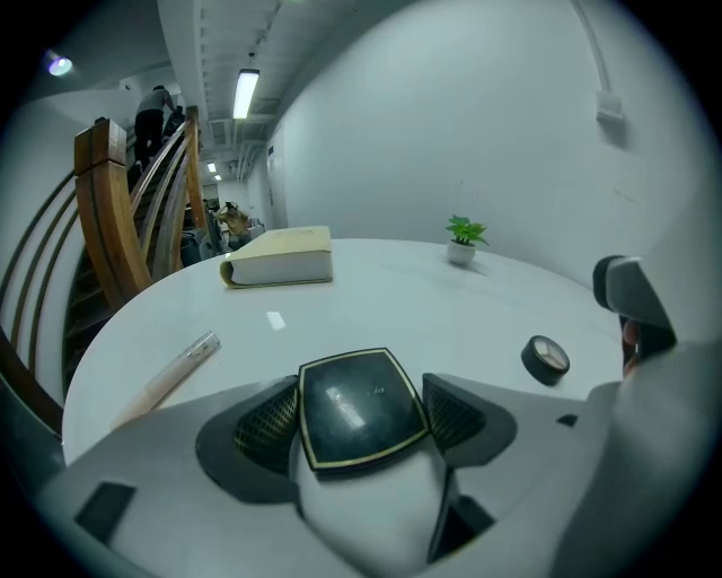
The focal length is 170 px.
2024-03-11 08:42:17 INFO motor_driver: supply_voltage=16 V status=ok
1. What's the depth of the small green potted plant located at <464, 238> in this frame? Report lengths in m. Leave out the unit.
0.309
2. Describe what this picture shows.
A gripper holds a dark, gold-edged item over a white table with a thick book, a small potted plant and a few other small items, with a staircase in the background.
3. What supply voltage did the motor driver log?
16 V
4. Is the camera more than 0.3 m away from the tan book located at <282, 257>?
No
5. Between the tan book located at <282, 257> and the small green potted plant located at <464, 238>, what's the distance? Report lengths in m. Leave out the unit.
0.336
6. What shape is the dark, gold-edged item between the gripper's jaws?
Square with rounded corners
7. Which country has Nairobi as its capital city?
Nairobi is the capital of Kenya.
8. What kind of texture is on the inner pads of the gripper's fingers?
A crosshatched grid texture
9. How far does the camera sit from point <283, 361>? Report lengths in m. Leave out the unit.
0.128
